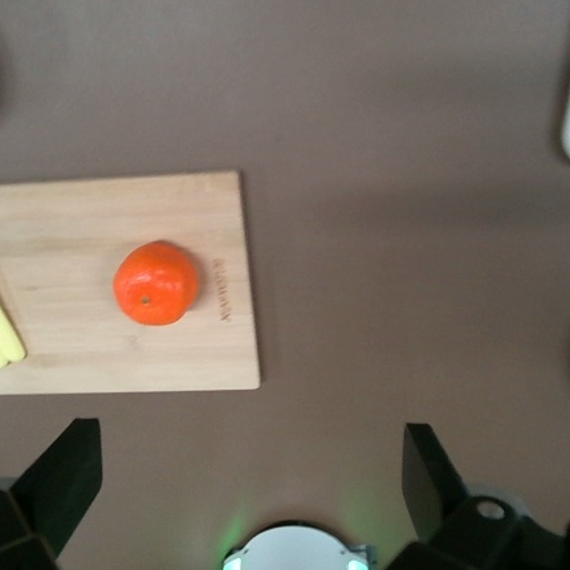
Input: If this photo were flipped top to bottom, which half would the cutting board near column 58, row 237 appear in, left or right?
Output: Left.
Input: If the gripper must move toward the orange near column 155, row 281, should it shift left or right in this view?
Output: Left.
